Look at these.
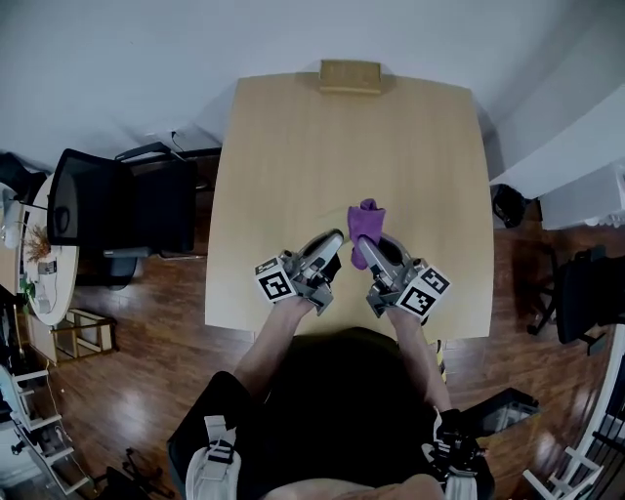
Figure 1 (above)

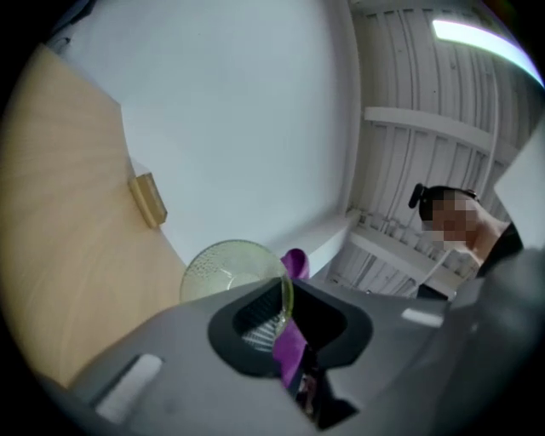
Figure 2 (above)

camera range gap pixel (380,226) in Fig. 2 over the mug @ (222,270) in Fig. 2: 137.9 centimeters.
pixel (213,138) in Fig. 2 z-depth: 52.9 centimeters.
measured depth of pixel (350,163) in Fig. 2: 123.4 centimeters.
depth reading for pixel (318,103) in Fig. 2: 76.7 centimeters.
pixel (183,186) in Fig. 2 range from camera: 53.8 centimeters.
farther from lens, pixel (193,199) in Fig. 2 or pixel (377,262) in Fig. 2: Pixel (377,262) in Fig. 2.
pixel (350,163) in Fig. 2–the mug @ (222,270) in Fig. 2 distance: 152.6 centimeters.
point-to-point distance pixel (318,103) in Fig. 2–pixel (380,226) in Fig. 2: 166.7 centimeters.
